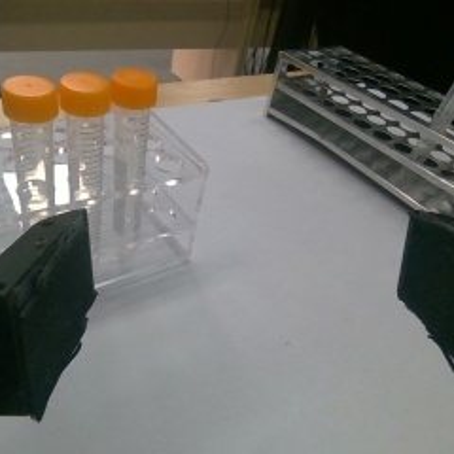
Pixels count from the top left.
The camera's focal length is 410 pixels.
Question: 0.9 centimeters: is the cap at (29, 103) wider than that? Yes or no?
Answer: yes

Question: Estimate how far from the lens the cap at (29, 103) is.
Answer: about 15.5 centimeters

